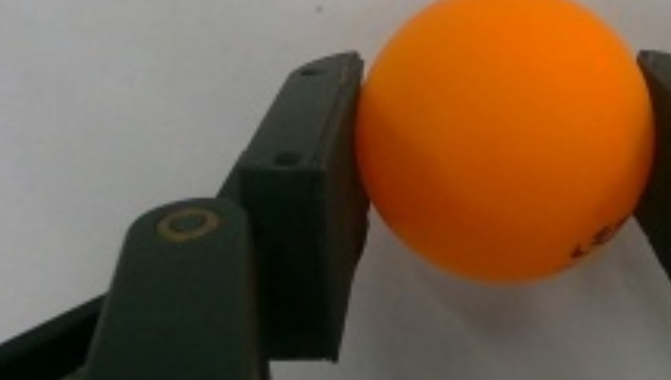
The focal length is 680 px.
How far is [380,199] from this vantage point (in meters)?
0.095

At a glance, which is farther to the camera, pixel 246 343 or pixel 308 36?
pixel 308 36

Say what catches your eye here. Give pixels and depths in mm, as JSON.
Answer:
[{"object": "orange ball", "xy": [506, 130], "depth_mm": 84}]

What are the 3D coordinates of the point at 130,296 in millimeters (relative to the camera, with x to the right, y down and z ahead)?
(-18, 10, 68)

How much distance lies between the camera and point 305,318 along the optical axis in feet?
0.274

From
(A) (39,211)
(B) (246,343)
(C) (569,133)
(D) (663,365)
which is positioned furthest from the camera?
(A) (39,211)

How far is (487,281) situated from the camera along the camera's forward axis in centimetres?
9.3

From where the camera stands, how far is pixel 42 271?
0.137m

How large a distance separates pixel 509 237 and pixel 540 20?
2.9 centimetres

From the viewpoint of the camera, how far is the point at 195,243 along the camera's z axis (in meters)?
0.075

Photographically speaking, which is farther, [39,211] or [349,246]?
[39,211]

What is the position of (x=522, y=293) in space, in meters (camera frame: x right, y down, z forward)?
(0.033, 0.018, 0.118)

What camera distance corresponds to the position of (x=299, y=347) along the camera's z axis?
0.086 meters

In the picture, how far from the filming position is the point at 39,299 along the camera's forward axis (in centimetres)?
13.8

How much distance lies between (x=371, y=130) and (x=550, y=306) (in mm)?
49

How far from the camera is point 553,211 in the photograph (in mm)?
84

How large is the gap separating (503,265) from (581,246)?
1.1 cm

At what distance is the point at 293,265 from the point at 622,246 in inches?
2.48
